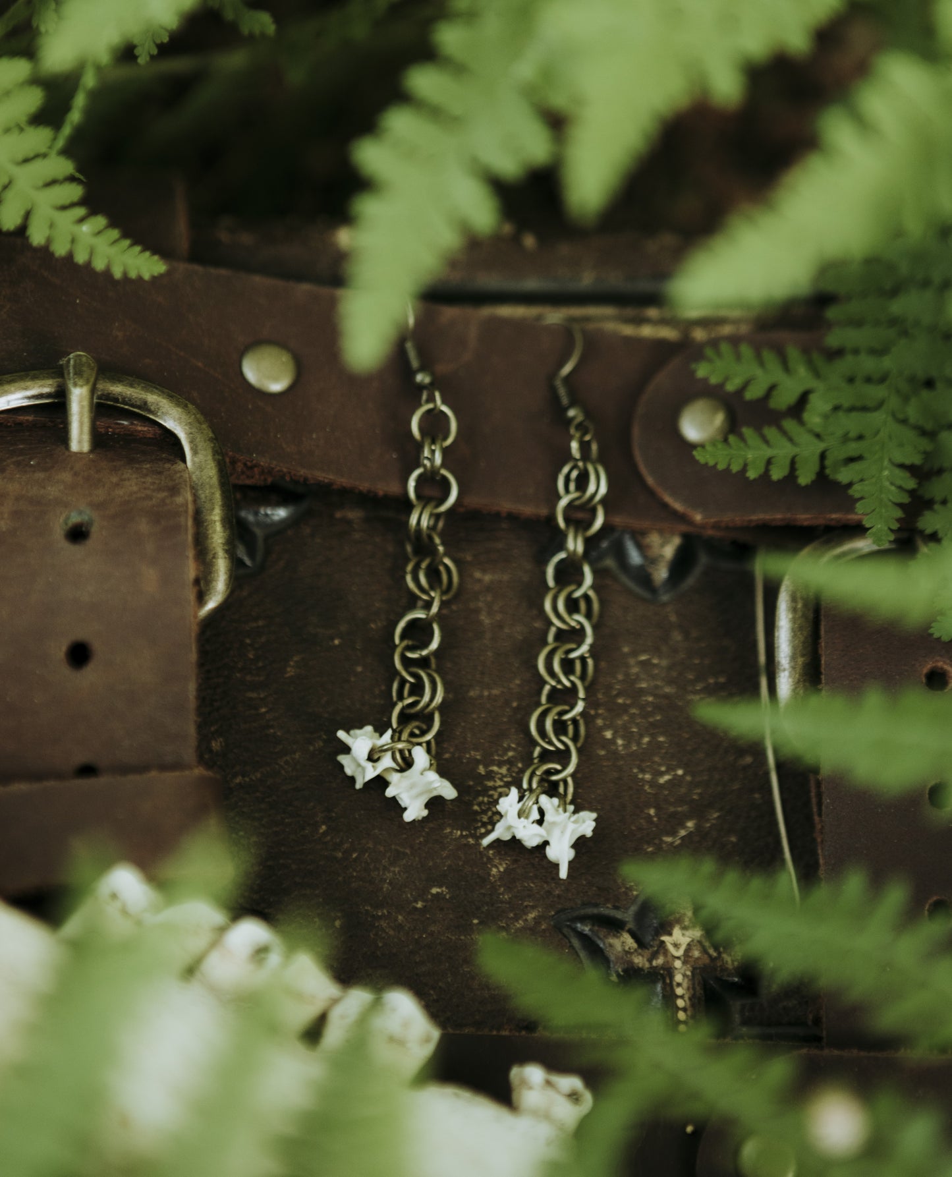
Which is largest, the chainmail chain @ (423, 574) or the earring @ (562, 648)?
earring
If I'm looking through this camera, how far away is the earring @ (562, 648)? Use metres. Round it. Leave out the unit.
0.26
